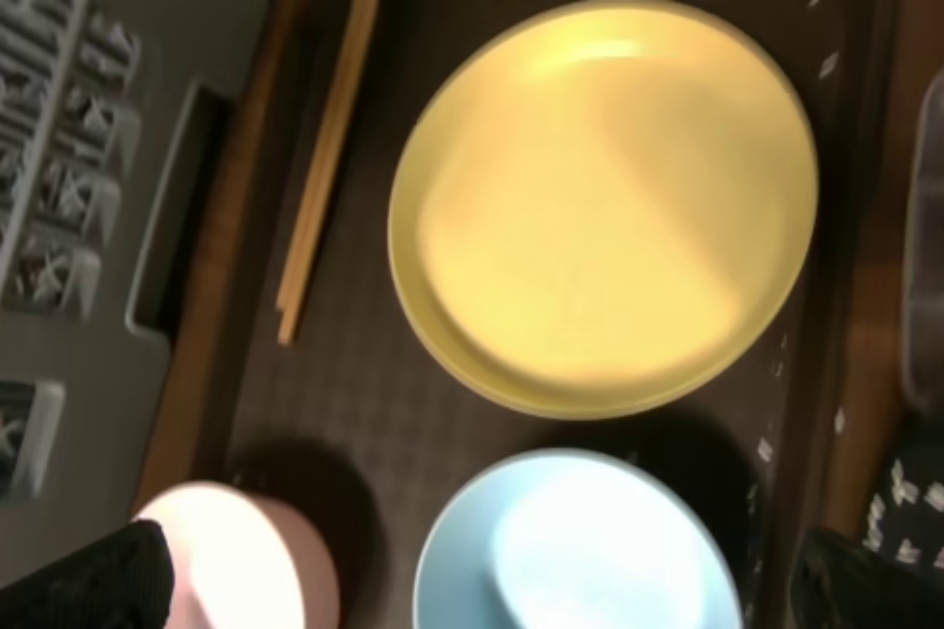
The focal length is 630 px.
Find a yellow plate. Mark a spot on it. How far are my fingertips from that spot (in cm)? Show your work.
Where the fingertips would meet: pixel (471, 579), depth ≈ 9.5 cm
Yellow plate: pixel (602, 217), depth ≈ 28.7 cm
Forward = object depth - fingertip depth = 28.7 - 9.5 = 19.2 cm
Right of the fingertips ≈ 5.9 cm
Down from the fingertips ≈ -9.4 cm
Distance = sqrt(forward^2 + right^2 + down^2) = sqrt(19.2^2 + 5.9^2 + (-9.4)^2) = 22.2 cm
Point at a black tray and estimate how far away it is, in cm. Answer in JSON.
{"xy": [364, 435], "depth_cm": 32.0}
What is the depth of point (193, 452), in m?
0.358
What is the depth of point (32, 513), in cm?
32.5
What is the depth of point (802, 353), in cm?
25.2
